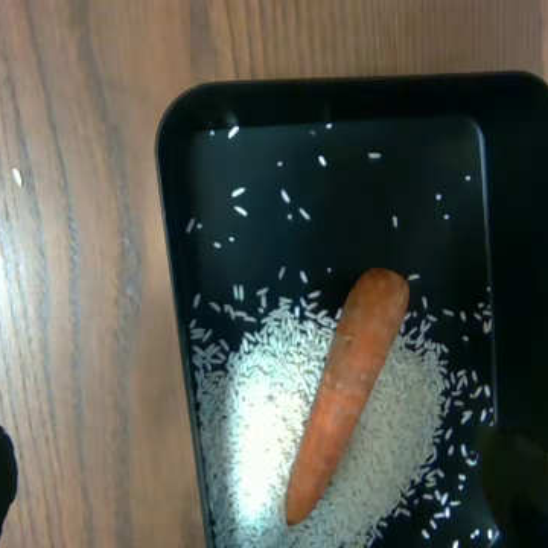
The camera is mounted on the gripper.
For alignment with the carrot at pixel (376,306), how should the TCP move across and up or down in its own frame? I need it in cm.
right by 6.1 cm / down by 3.8 cm
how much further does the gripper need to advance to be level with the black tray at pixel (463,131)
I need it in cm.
roughly 19.2 cm
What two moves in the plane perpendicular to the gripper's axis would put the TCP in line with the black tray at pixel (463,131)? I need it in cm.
right by 11.6 cm / up by 2.6 cm
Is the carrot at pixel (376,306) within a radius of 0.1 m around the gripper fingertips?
no
